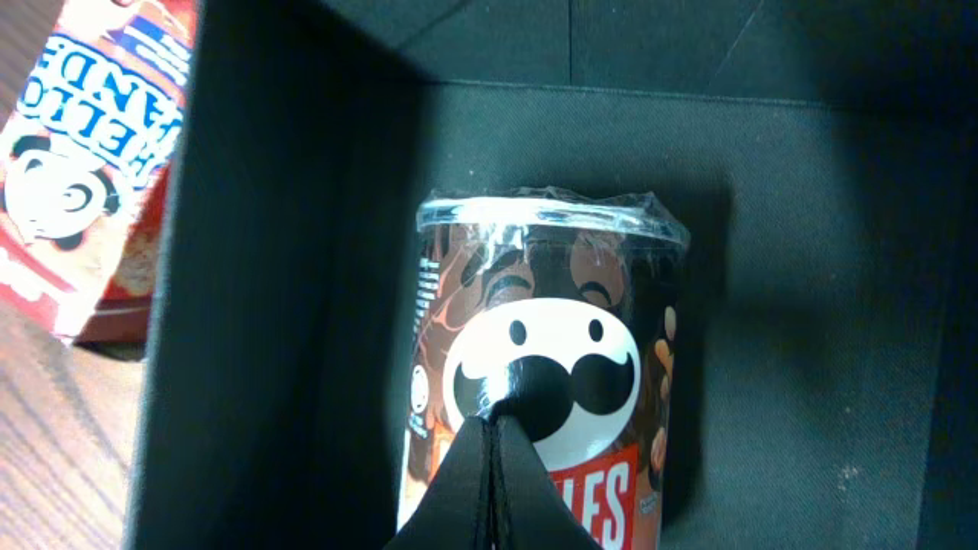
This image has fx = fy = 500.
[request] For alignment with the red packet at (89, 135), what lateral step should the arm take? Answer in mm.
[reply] 119 millimetres to the left
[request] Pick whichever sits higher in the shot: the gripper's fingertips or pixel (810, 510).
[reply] the gripper's fingertips
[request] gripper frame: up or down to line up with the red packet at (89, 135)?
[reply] up
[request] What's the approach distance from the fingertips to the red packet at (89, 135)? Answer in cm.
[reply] 7.9 centimetres
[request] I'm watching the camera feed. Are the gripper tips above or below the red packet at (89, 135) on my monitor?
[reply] below
